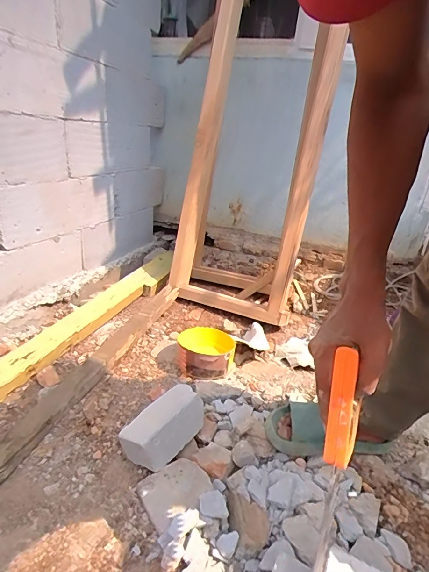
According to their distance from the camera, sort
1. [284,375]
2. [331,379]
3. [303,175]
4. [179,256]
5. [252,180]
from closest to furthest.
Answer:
1. [331,379]
2. [284,375]
3. [303,175]
4. [179,256]
5. [252,180]

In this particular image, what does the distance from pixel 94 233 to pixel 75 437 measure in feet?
3.063

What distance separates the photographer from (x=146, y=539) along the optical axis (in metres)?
0.600

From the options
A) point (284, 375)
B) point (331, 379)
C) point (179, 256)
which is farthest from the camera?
point (179, 256)

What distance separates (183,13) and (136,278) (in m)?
1.770

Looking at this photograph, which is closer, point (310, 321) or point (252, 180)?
point (310, 321)

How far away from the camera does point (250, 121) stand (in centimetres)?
171.7

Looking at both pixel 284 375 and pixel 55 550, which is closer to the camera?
pixel 55 550

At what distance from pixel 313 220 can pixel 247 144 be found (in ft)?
1.695

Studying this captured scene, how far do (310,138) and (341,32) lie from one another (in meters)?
0.361

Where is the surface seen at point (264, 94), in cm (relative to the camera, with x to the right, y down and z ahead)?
(23.8, -91.7, 166.1)

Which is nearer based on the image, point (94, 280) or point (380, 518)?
point (380, 518)

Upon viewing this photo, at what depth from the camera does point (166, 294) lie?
1.363 m

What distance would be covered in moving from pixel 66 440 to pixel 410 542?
2.373 feet

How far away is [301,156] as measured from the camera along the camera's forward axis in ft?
3.895

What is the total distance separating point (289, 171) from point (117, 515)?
1.680 meters

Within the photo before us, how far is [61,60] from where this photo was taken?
44.40 inches

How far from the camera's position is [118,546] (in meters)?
0.585

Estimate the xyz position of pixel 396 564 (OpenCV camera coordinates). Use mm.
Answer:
(316, 485, 603)

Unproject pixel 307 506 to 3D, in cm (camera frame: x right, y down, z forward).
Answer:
(17.6, 41.8, 65.6)

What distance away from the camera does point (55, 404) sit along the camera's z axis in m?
0.838

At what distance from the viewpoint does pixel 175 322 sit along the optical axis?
4.255 feet

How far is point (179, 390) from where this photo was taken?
846 mm
